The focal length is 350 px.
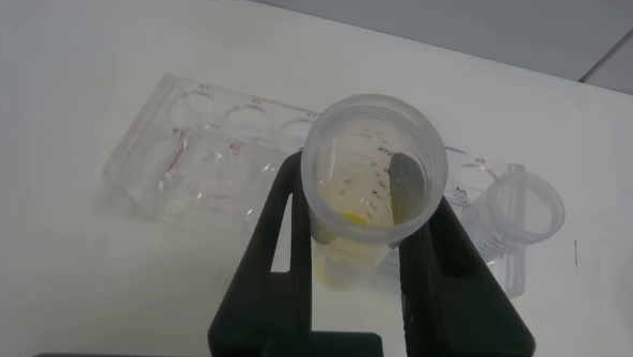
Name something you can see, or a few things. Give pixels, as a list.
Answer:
- clear rack (198, 144)

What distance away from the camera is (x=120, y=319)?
0.227 metres

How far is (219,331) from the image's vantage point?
0.067m

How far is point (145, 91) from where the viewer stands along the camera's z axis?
0.316m

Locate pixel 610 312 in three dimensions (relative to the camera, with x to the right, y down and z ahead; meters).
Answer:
(0.211, 0.096, 0.242)

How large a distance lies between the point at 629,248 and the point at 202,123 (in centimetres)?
36.2

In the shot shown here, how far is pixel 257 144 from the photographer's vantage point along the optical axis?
289 mm

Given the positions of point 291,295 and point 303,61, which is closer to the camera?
point 291,295

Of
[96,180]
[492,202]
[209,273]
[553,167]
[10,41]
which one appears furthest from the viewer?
[10,41]

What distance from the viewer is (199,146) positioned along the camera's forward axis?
0.945 ft

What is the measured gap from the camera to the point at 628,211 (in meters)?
0.281

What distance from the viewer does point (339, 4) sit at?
353mm

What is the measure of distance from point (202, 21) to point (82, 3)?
0.129m

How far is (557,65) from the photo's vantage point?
0.339 m

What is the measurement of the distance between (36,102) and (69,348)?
21.5 cm

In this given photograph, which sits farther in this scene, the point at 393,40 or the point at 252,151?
the point at 393,40

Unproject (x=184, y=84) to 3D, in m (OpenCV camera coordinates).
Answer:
(-0.122, -0.086, 0.322)

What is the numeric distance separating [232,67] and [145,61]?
0.083m
